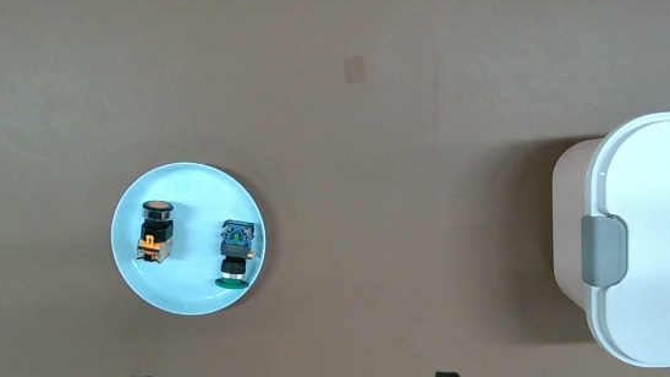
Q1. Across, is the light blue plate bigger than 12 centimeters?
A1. yes

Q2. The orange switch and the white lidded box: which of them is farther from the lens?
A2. It would be the orange switch.

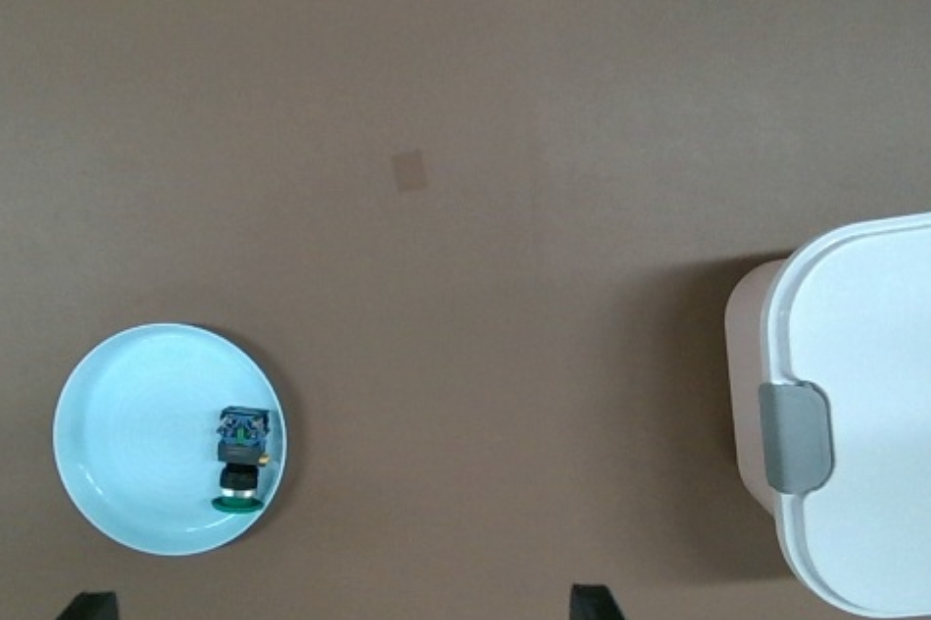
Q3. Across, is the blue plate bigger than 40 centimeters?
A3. no

